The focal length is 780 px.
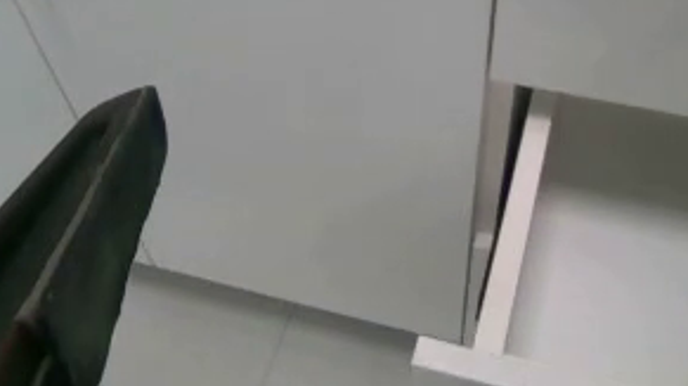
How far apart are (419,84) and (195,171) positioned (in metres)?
0.255

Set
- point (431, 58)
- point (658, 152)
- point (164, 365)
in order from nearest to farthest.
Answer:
point (431, 58), point (658, 152), point (164, 365)

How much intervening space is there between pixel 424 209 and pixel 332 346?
11.74 inches

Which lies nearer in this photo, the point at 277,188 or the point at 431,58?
the point at 431,58

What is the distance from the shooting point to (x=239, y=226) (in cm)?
73.1

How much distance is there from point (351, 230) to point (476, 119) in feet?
0.662

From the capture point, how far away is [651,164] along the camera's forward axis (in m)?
0.642

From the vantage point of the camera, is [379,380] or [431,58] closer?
[431,58]

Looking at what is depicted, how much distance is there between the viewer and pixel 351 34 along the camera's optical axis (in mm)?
486

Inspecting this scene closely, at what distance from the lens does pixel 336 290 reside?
2.556 feet

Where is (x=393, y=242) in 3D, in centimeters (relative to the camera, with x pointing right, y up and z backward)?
(4.2, -4.2, -67.2)

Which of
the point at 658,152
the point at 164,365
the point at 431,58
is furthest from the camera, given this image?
the point at 164,365

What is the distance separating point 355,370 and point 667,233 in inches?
15.01

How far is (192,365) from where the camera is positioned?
861 millimetres

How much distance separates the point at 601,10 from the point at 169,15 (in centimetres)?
28.7

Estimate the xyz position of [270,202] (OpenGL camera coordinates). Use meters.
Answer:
(-0.065, -0.007, -0.678)

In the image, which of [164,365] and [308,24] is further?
[164,365]

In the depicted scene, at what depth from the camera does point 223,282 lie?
84.2 centimetres

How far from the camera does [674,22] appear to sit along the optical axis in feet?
1.322

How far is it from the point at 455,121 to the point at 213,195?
267mm

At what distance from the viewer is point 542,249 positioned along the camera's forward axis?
23.86 inches

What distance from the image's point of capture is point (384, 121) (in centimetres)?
54.6

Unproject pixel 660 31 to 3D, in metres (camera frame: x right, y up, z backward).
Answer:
(0.175, 0.089, -0.411)
